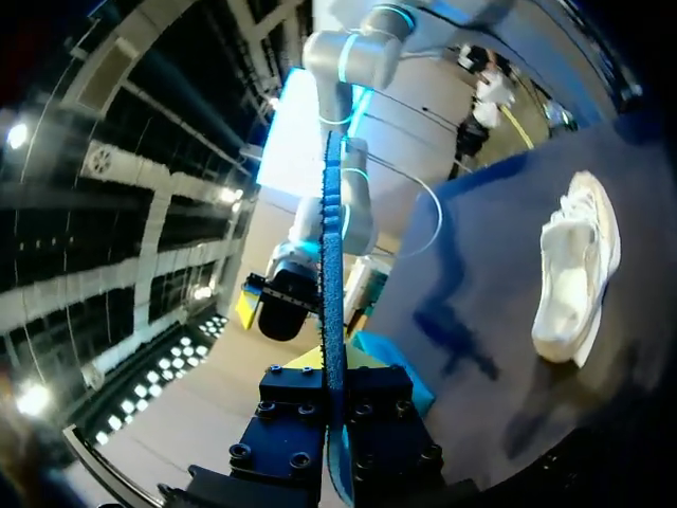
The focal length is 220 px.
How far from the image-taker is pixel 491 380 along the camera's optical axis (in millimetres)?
294

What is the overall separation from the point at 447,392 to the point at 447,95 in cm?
280.3

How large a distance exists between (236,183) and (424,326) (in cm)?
568.0

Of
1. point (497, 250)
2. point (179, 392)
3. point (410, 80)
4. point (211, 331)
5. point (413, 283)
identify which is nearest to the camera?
point (497, 250)

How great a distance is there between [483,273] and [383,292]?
62.4cm

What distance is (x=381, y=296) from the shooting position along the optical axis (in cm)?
104.1

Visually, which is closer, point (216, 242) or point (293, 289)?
point (293, 289)

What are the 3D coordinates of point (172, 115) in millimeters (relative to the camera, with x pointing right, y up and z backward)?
(-2704, 2373, -2372)

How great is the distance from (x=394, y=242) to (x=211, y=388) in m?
2.335

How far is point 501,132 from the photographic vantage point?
1409 mm

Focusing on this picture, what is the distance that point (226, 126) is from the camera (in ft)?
12.331

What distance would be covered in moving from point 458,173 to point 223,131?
4457 millimetres

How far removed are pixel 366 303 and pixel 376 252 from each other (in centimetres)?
56.7

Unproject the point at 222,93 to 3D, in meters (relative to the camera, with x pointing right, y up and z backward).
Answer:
(-2.243, 3.269, -3.085)

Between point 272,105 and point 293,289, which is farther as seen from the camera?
point 272,105

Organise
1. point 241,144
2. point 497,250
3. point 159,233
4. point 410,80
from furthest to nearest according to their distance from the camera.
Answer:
point 241,144 > point 159,233 > point 410,80 > point 497,250

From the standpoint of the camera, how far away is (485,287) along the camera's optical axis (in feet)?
1.391

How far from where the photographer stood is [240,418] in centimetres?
133.0

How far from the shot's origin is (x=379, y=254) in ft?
7.642

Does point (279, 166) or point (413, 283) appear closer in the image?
point (413, 283)

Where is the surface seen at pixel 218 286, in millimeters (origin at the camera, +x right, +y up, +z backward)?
(-3473, -795, -5923)

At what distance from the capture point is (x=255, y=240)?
235.6 cm

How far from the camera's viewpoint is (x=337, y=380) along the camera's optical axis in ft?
0.238
